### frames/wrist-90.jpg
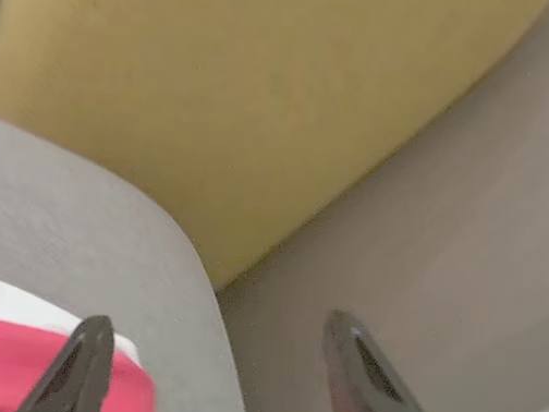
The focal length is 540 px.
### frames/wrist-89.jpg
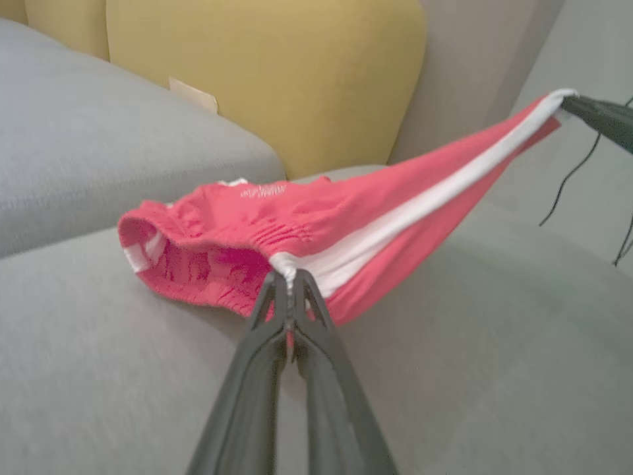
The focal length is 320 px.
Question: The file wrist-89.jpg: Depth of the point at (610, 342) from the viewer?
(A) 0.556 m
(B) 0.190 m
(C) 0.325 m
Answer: C

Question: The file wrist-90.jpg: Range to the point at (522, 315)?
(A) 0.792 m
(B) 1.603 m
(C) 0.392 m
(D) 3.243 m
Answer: C

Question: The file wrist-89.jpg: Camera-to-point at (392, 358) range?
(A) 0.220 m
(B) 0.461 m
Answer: A

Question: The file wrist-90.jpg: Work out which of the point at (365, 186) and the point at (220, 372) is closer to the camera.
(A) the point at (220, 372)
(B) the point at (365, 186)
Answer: A

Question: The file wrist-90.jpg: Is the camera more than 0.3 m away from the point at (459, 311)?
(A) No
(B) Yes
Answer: B

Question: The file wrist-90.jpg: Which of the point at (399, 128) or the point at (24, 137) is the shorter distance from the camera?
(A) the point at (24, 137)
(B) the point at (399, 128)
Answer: A

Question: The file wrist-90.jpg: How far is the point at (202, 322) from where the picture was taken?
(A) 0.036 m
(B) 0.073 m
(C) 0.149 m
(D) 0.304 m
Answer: D

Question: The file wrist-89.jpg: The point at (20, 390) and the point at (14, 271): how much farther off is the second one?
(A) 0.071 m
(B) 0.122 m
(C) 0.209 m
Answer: A

